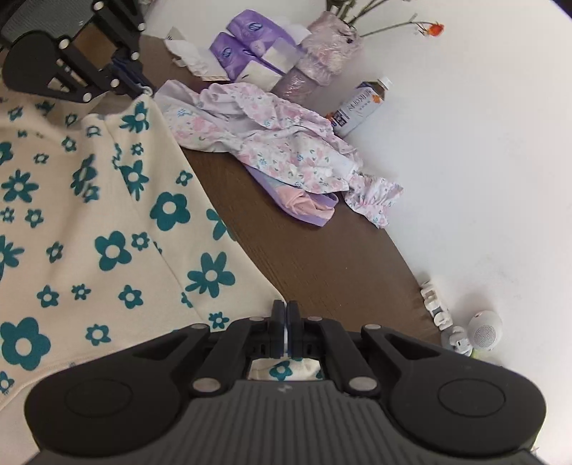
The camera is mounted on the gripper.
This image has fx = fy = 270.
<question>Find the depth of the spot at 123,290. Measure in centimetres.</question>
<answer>About 14cm.</answer>
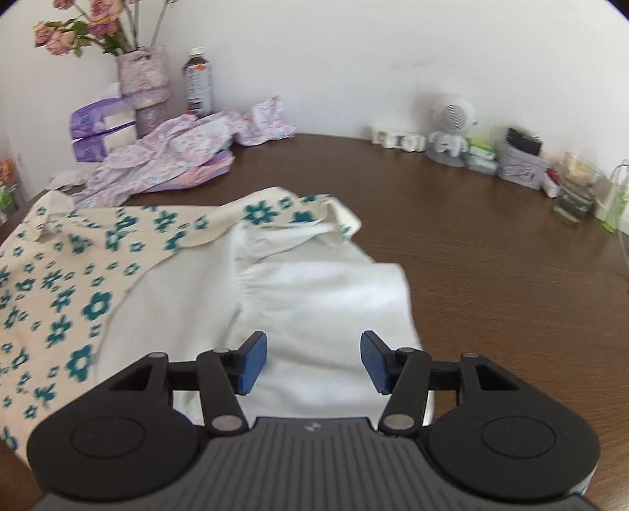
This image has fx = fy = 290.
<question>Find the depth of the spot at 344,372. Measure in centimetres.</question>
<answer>About 16cm.</answer>
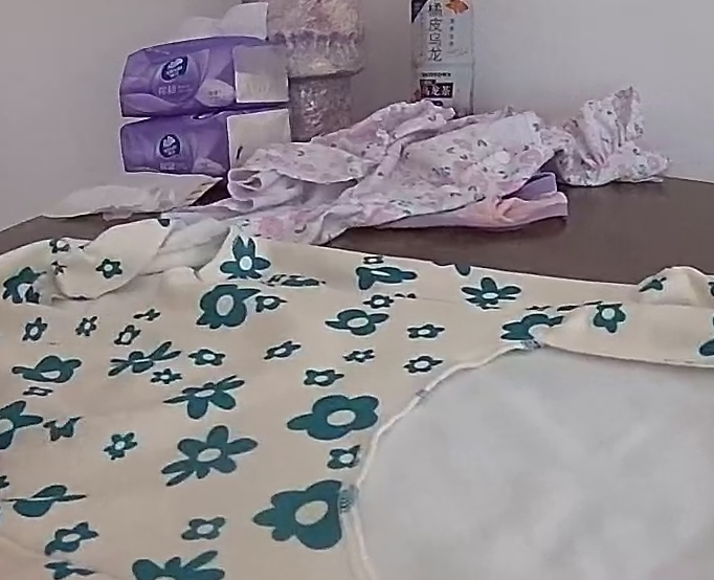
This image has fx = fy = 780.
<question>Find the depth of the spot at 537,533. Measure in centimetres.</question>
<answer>About 20cm.</answer>
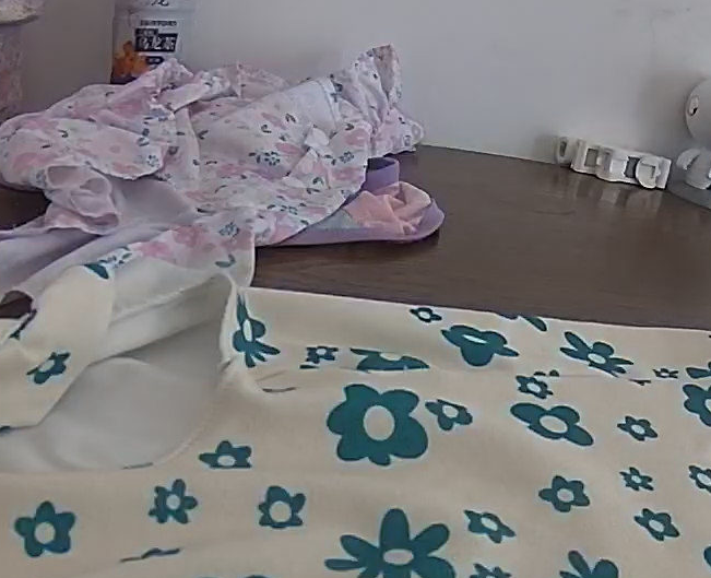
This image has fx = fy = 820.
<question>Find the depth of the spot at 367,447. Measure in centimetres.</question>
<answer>About 24cm.</answer>
